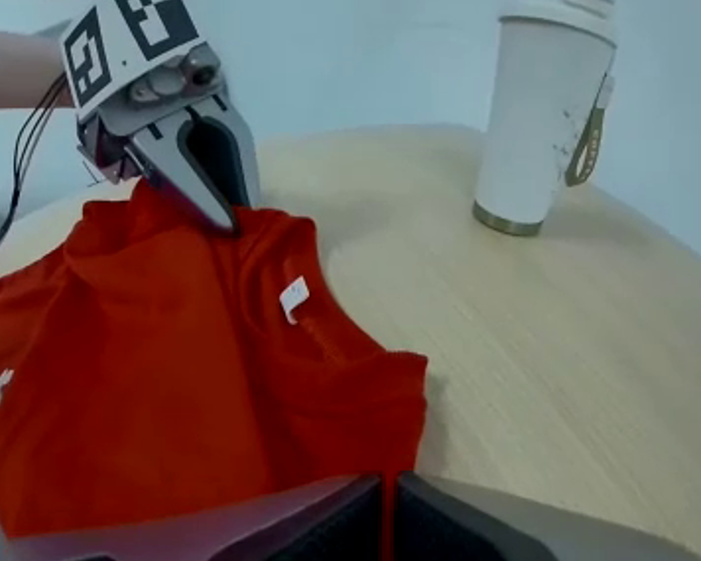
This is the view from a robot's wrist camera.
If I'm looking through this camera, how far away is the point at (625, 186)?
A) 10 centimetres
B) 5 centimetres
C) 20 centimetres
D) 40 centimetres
D)

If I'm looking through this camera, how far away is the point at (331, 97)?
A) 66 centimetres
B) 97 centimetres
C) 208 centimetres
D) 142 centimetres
B)

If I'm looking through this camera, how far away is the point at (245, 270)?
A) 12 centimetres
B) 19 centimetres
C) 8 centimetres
B)

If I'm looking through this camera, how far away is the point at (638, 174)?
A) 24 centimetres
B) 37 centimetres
B)

